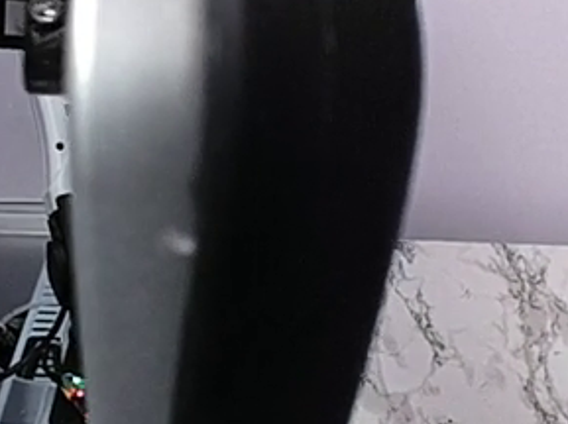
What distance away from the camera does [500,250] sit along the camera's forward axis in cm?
71.7

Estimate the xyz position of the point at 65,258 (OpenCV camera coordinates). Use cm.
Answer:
(-15.2, 3.2, 45.6)

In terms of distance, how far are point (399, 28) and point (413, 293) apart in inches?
24.53

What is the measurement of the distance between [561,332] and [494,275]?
9.7 cm

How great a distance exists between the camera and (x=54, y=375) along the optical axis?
1.649 feet

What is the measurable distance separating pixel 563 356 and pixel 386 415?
0.193 meters

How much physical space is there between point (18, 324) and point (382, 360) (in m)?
0.317

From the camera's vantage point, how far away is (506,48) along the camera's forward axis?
66.1 centimetres

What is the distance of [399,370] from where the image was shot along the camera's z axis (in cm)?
55.3

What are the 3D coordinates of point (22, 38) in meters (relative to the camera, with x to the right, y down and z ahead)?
(-0.061, -0.042, 0.149)

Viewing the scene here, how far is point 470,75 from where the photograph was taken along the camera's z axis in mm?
674

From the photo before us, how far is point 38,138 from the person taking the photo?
0.679 meters

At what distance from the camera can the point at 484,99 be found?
2.260 ft

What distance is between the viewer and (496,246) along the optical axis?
72.1 cm

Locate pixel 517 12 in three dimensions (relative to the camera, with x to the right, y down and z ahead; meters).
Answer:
(0.239, -0.200, 0.641)

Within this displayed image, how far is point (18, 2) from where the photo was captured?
0.143 meters
